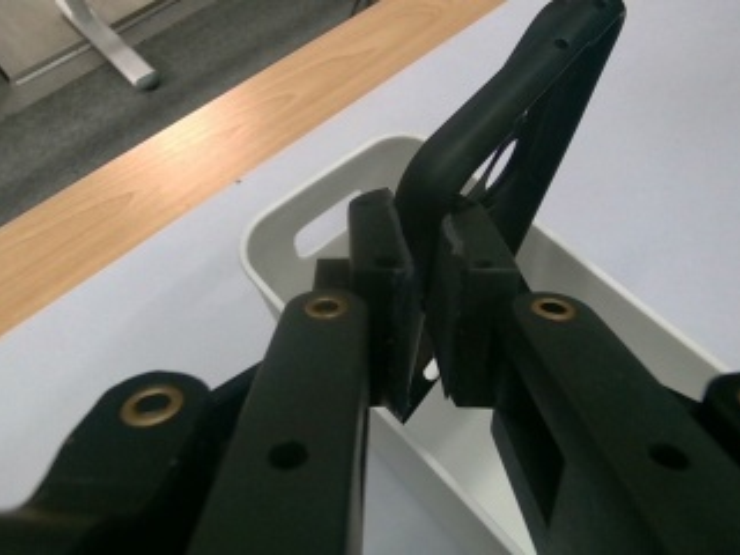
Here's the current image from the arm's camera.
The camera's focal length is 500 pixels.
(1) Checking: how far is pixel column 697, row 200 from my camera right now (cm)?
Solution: Roughly 30.9 centimeters
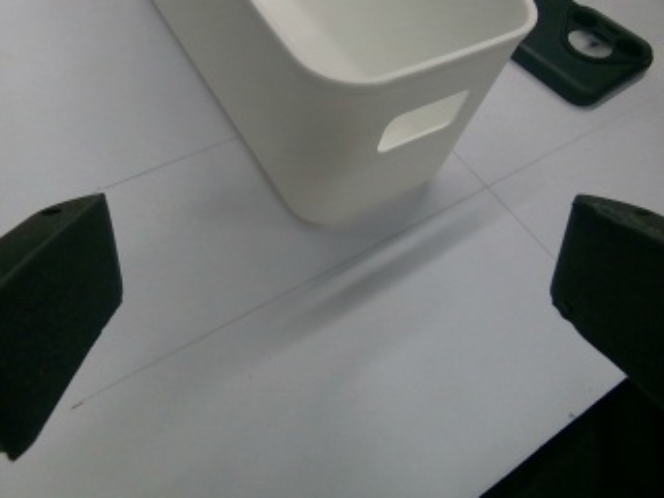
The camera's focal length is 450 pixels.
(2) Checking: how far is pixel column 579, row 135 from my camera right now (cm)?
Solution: Roughly 27.6 centimeters
